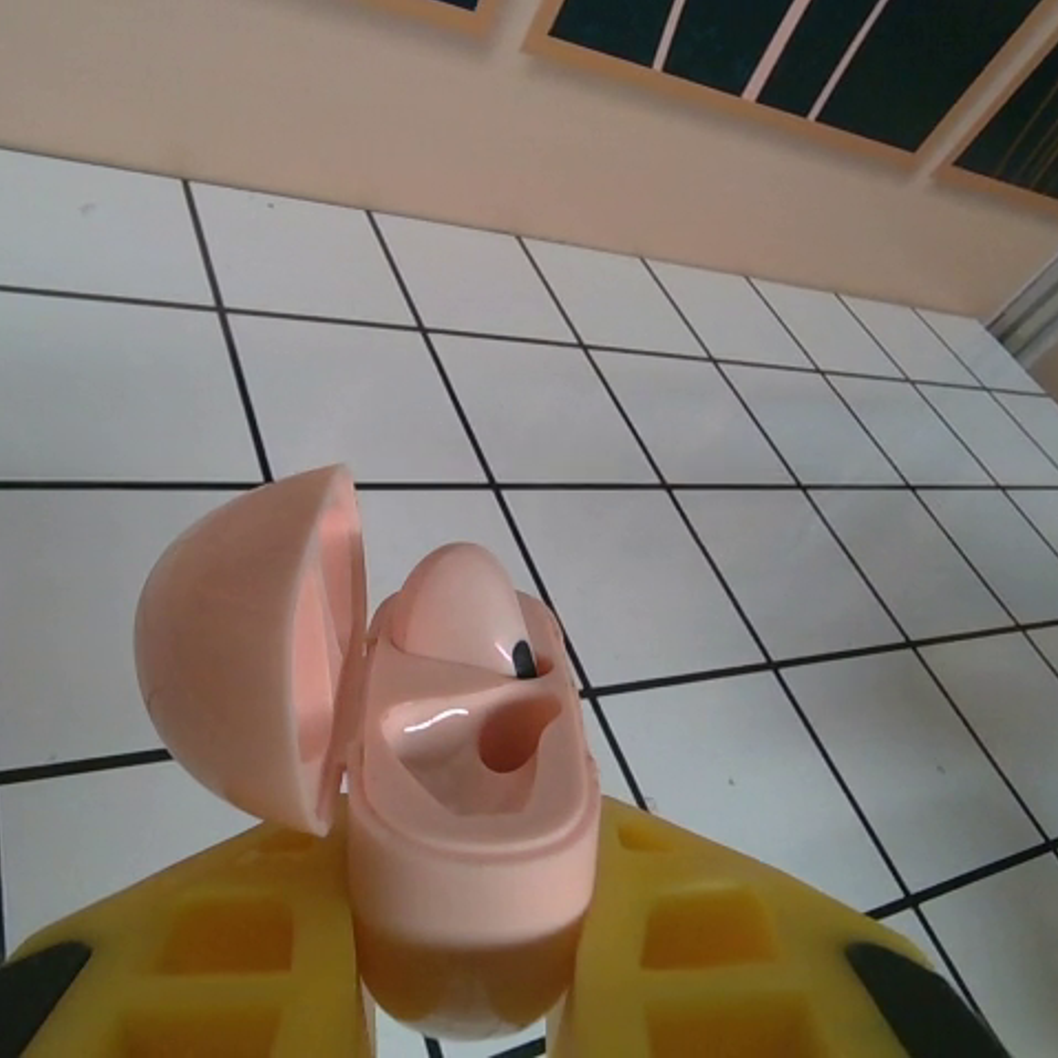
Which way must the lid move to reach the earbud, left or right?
right
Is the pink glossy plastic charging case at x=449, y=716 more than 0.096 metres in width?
No.
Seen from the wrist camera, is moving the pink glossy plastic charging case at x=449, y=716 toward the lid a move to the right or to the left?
left
